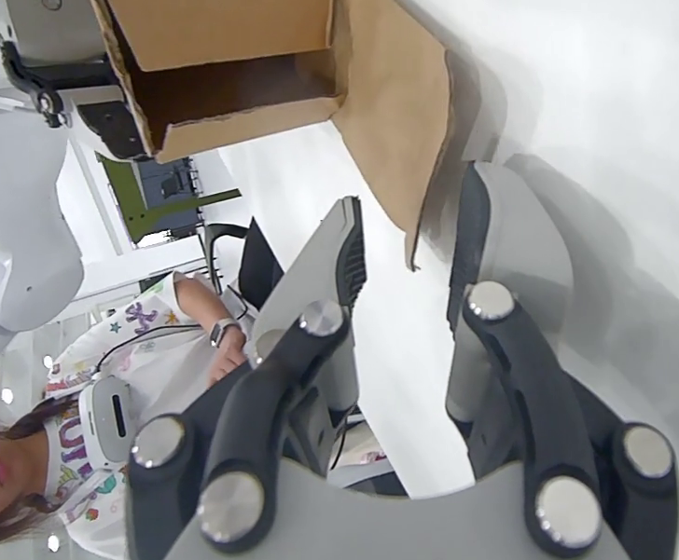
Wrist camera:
> Assess if the spot at pixel (664, 317) is at a larger distance from the camera than the spot at pixel (432, 241). (Y/N)
N
> Give the depth of the spot at pixel (661, 175) relative to the camera. Use a full sentence.
From the viewpoint of this photo, the spot at pixel (661, 175) is 2.7 in away.
> Guess how far the spot at pixel (342, 364) is from the lens. Use a full sentence.
The spot at pixel (342, 364) appears at a camera distance of 3.5 in.
> Tell me the distance from the viewpoint to the spot at pixel (50, 26). Use a full sentence.
Relative to the camera, the spot at pixel (50, 26) sits at a depth of 7.8 in.
> what's the gap in depth from the spot at pixel (591, 104) to the spot at pixel (11, 402)
Use a full sentence.
The spot at pixel (11, 402) is farther from the camera than the spot at pixel (591, 104) by 192.4 in.
